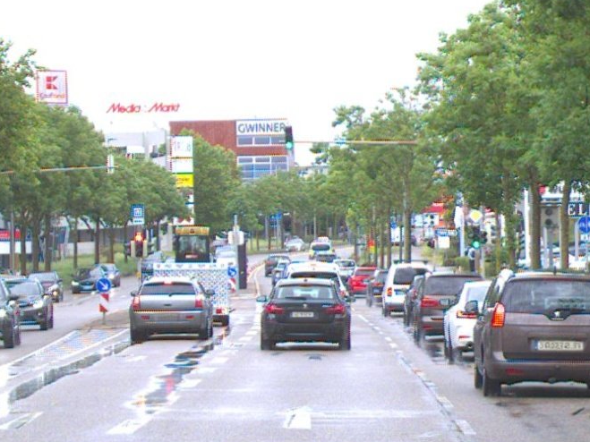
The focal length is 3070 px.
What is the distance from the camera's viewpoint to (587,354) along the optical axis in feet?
125

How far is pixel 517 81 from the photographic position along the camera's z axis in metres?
70.9

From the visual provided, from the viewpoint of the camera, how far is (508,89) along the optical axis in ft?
237

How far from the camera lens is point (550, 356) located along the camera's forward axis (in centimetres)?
3798
